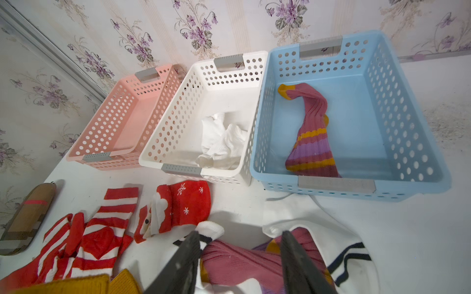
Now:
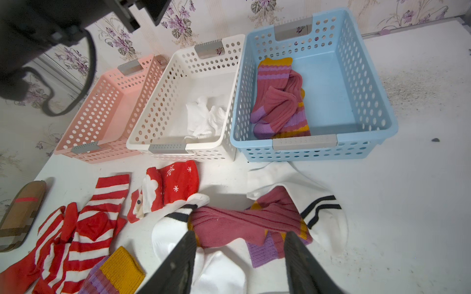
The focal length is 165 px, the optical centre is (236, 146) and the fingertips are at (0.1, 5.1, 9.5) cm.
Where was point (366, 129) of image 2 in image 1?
[404, 171]
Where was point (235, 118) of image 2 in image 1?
[256, 146]
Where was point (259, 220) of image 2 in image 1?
[278, 268]
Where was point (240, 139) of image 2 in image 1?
[259, 167]
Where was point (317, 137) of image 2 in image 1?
[351, 181]
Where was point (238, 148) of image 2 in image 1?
[258, 180]
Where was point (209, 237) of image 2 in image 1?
[219, 273]
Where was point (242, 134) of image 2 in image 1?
[261, 161]
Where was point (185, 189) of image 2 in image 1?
[196, 212]
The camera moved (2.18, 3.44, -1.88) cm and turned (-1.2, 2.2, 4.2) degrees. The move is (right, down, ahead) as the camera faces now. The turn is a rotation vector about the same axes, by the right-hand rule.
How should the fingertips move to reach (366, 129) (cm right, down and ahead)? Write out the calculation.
In image 1: (404, 171)
Lens distortion: small
Without the rotation = (404, 171) rotated by (1.2, -2.2, -4.2) degrees = (392, 155)
Shift in x = 392 - 366 = 26 px
Pixels from centre = 392 - 236 = 156 px
Depth = (focal length * move right - pixels from centre * move ahead) / shift = (165 * 2.18 - 156 * (-1.88)) / 26 = (359.7 - (-293.28)) / 26 = 652.98 / 26 = 25.1 cm
Right of the camera: about 19.7 cm
Down from the camera: about -2.4 cm
Offset = (right, down, depth) - fingertips = (19.7, -2.4, 25.1) - (0.1, 5.1, 9.5) = (19.6, -7.5, 15.6) cm
Would closing now pinch that exact spot? no
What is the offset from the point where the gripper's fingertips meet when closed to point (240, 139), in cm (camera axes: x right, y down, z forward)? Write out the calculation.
In image 1: (259, 167)
Lens distortion: small, but non-square pixels can throw off triangulation
Depth by eye: about 28.5 cm
Right of the camera = (x - centre x) * depth / focal length = (240 - 236) * 28.5 / 165 = 0.7 cm
Down from the camera = (y - centre y) * depth / focal length = (139 - 146) * 28.5 / 165 = -1.2 cm
Offset = (right, down, depth) - fingertips = (0.7, -1.2, 28.5) - (0.1, 5.1, 9.5) = (0.6, -6.3, 19.0) cm
Would closing now pinch that exact spot? no
